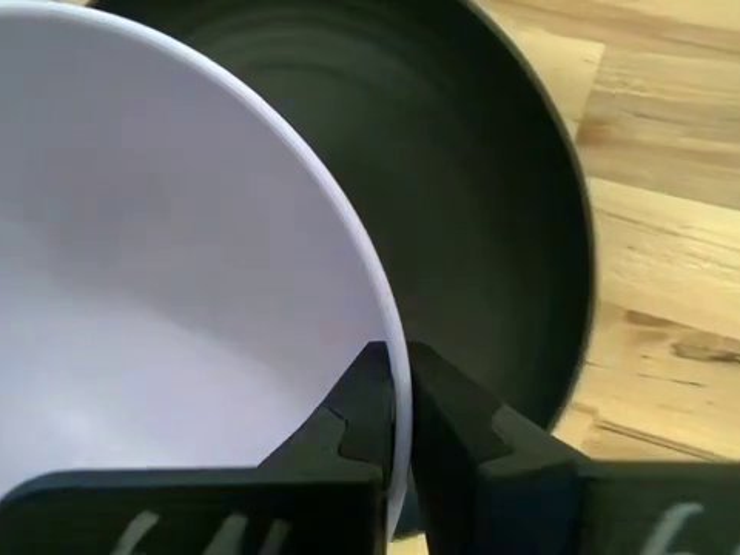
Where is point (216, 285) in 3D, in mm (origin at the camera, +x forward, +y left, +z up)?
(125, 39, -2)

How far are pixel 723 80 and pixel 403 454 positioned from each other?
0.540 ft

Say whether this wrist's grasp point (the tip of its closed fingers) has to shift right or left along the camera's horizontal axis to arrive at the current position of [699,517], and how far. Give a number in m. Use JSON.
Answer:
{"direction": "right", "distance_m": 0.017}

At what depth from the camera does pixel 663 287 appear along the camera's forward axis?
188 millimetres

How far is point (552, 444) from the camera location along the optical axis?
0.211ft

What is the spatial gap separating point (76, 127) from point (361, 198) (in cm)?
11.5

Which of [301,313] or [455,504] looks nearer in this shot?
[455,504]

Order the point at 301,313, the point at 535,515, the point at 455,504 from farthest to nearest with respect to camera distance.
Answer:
the point at 301,313 → the point at 455,504 → the point at 535,515

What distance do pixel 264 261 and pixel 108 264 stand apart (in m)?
0.05

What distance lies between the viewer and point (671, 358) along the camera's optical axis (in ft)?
0.64

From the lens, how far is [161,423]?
13.4 cm

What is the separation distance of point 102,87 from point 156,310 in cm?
5.8

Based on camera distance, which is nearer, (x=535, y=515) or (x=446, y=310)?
(x=535, y=515)

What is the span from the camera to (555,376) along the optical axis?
180mm

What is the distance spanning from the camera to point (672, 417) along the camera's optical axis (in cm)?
20.0

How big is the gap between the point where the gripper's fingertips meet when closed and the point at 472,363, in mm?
107

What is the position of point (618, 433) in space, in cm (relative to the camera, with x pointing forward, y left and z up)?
(20.8, -10.2, -6.4)

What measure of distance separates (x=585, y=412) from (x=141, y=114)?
196 millimetres

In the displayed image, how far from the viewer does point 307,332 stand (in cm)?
11.7

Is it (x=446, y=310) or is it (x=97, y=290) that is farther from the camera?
(x=446, y=310)

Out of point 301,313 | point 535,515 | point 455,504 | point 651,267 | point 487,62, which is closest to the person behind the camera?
point 535,515

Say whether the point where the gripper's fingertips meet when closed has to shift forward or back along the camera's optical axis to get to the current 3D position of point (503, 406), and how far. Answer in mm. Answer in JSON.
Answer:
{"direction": "back", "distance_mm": 34}

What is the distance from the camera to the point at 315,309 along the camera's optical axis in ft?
0.37

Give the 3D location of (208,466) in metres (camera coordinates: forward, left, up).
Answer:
(0.131, 0.043, -0.050)

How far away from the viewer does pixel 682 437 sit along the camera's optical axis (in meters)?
0.20

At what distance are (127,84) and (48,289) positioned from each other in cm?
6.5

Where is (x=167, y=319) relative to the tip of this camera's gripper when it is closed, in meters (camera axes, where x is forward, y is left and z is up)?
(0.023, 0.061, 0.007)
